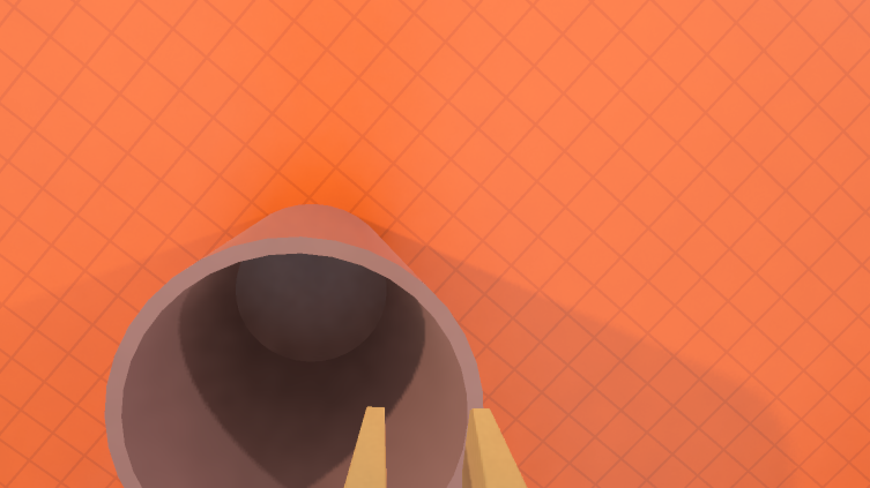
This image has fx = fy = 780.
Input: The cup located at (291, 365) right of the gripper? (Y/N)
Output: N
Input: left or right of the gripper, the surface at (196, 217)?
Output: Should be left.
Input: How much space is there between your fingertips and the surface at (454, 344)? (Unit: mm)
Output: Looks like 43 mm.
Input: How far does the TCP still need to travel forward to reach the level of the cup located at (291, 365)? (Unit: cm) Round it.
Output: About 10 cm.
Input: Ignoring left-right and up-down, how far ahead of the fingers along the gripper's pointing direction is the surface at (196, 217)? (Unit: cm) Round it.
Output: 12 cm.
